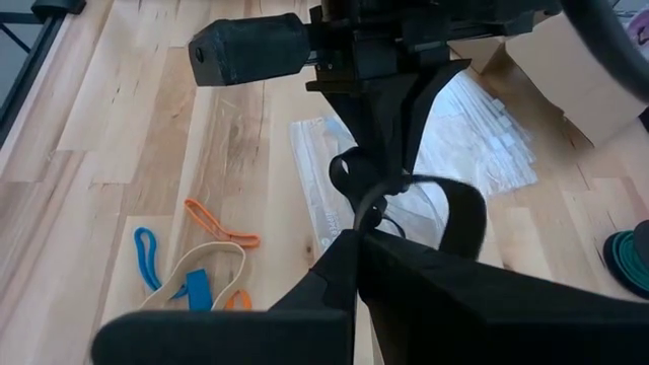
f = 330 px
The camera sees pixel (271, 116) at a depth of 37cm.
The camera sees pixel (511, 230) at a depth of 32cm.
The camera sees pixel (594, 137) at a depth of 35cm.
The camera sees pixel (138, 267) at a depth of 29cm.
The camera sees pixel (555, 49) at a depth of 38cm.
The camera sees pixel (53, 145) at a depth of 34cm.
